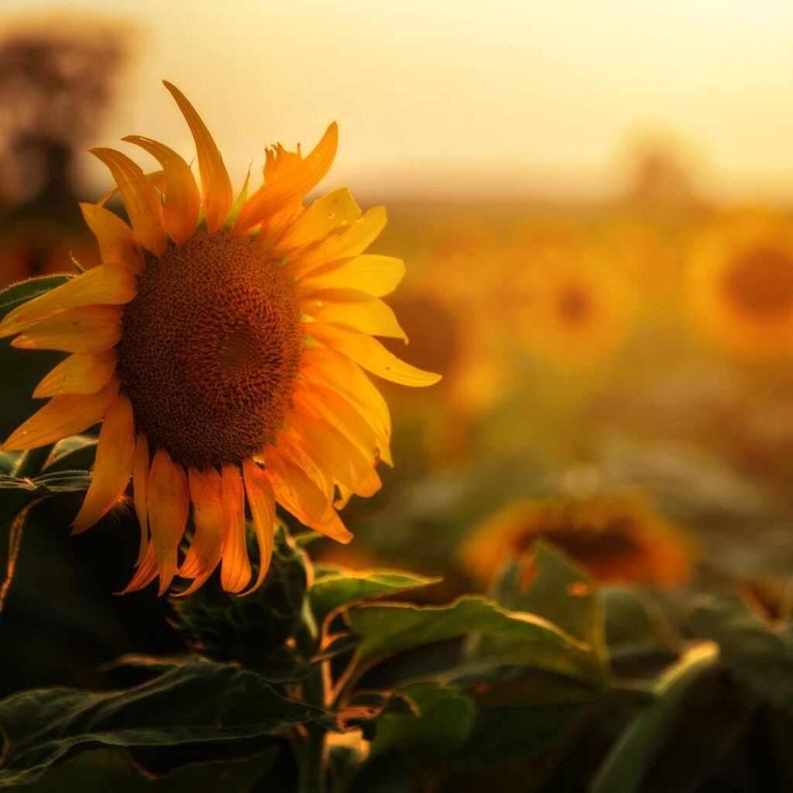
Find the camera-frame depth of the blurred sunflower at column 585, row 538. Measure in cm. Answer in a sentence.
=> The blurred sunflower at column 585, row 538 sits about 169.6 centimetres away.
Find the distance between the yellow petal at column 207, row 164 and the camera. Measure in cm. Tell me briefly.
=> 81.9 centimetres.
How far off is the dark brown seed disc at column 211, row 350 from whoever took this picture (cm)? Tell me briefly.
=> About 84.4 centimetres.
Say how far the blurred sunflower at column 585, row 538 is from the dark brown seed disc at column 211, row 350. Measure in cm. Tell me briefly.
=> Around 91.1 centimetres.
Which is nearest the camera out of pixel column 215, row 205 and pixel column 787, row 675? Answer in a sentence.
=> The closer one is pixel column 215, row 205.
